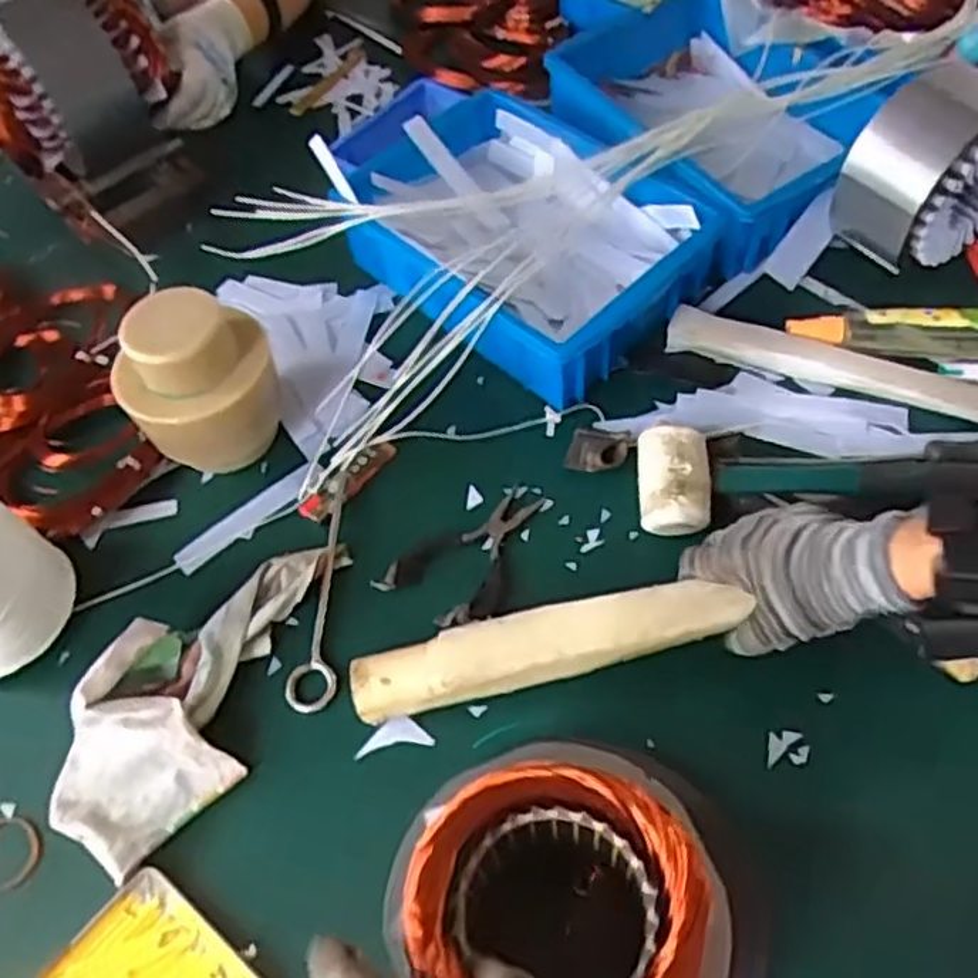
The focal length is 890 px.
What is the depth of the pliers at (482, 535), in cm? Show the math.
Opposite edges: (384, 591), (542, 497)
Actual size across the view ≈ 13.2 cm
Size in the image = sqrt((542 - 384)^2 + (591 - 497)^2) = 184 px
Depth = focal length * actual size / size in the image = 890 * 13.2 / 184 = 63.8 cm
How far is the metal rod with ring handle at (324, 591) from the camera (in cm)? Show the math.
Opposite edges: (333, 479), (322, 710)
Actual size across the view ≈ 16.2 cm
Size in the image = sqrt((333 - 322)^2 + (710 - 479)^2) = 231 px
Depth = focal length * actual size / size in the image = 890 * 16.2 / 231 = 62.4 cm
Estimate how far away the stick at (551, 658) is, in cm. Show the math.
Opposite edges: (352, 695), (753, 596)
Actual size across the view ≈ 25.6 cm
Size in the image = sqrt((753 - 352)^2 + (695 - 596)^2) = 413 px
Depth = focal length * actual size / size in the image = 890 * 25.6 / 413 = 55.2 cm
